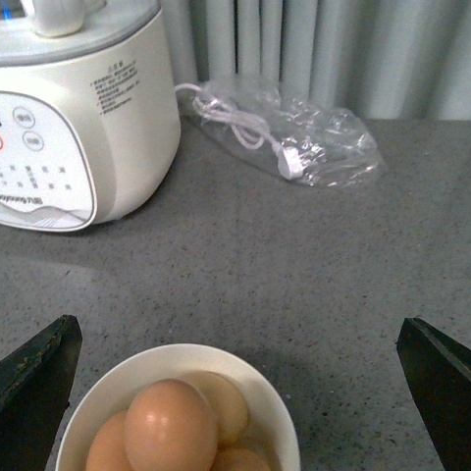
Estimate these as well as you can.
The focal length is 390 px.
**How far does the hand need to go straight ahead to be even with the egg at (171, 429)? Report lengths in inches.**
Around 1.0 inches to go.

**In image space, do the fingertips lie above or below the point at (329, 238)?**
The fingertips appear below the point at (329, 238) in the shot.

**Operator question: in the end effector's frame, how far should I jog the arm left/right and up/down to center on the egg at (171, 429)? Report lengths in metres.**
The gripper should go 0.021 metres to the left and 0.082 metres down.

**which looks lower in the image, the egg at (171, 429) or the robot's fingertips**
The egg at (171, 429) is lower in the image.

